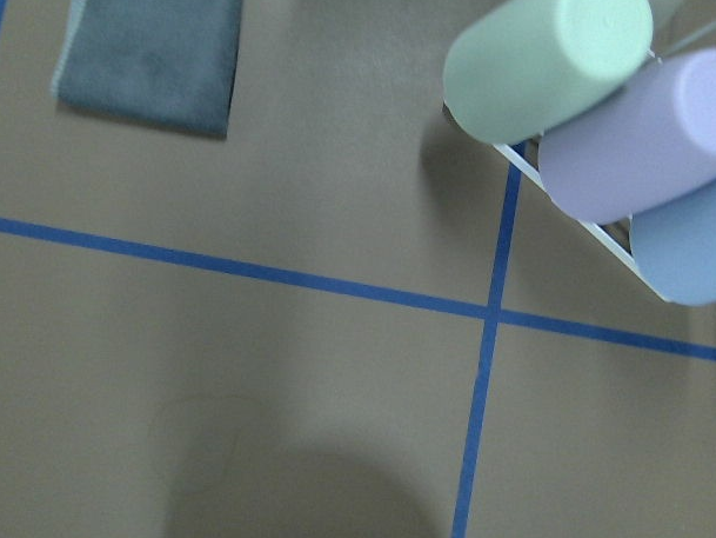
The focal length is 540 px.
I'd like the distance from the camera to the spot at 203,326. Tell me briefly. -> Roughly 39.2 centimeters from the viewpoint.
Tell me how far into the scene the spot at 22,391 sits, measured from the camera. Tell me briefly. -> The camera is 38.4 centimeters from the spot at 22,391.
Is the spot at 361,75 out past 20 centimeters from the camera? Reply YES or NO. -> YES
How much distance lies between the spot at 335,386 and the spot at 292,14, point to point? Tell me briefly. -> Roughly 27.9 centimeters in a straight line.
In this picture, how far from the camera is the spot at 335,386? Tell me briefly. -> It's about 39.4 centimeters away.
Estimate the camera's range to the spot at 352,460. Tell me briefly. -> I'd estimate 39.2 centimeters.
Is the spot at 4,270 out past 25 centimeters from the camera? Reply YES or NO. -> YES
